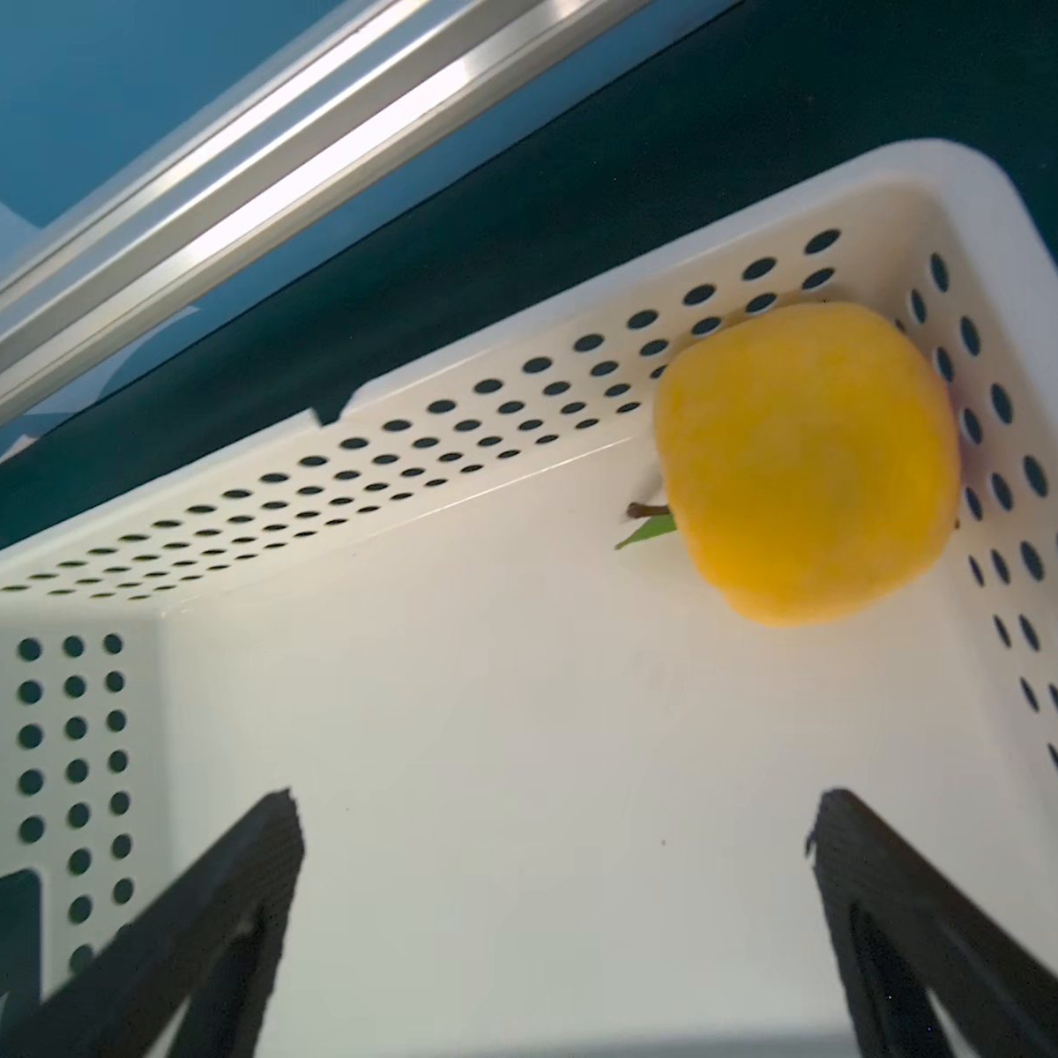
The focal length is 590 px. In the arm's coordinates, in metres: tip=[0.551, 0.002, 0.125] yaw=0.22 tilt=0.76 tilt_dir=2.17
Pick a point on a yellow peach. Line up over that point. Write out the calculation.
Yellow peach: pixel (808, 469)
Spot straight below the gripper: (658, 741)
Error right in the picture: about 0.046 m
Error up in the picture: about 0.063 m
Picture right, in the arm's axes = (cos(yaw), sin(yaw)) = (cos(0.22), sin(0.22)) = (0.976, 0.218)
Picture up, in the arm's axes = (-sin(yaw), cos(yaw)) = (-0.218, 0.976)
Move = error right * picture right + error up * picture up = 0.046 * (0.976, 0.218) + 0.063 * (-0.218, 0.976) = (0.031, 0.072) m
Goal = tip + move = (0.551, 0.002) + (0.031, 0.072) = (0.582, 0.074) m
Distance to move = sqrt(0.031^2 + 0.072^2) = 0.078 m
Lined up before moving (within 0.02 m)? 0.078 >= 0.02, so no
